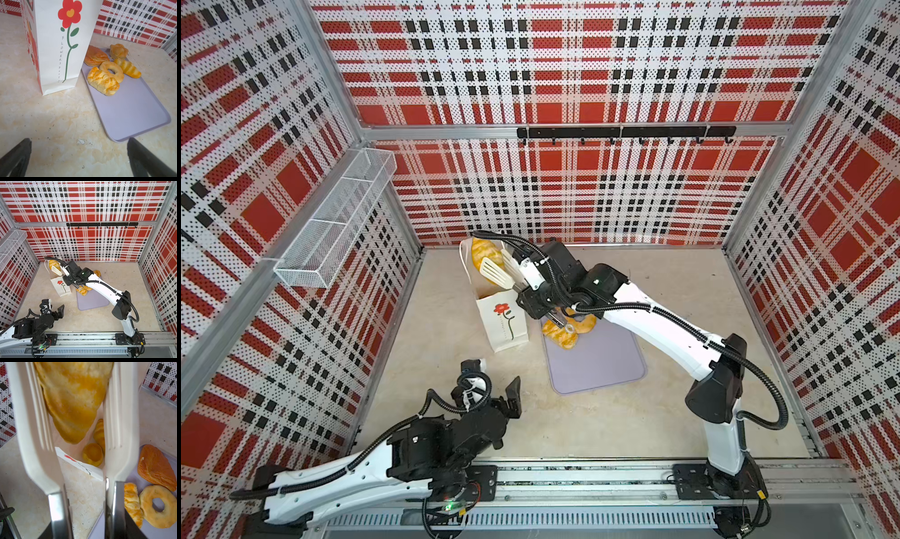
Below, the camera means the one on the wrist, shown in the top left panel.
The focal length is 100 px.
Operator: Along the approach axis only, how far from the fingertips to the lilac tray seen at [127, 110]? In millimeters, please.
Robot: Approximately 200 mm.
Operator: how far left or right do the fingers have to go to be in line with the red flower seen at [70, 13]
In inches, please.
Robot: Probably 0.5 in left.
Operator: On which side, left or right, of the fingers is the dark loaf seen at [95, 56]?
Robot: Going by the photo, right.
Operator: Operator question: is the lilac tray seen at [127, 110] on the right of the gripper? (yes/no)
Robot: yes
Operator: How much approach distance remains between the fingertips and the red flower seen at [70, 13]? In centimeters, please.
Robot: 12.2 cm.
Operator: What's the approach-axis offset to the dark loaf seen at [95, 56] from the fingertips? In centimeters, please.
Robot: Looks like 34.1 cm.
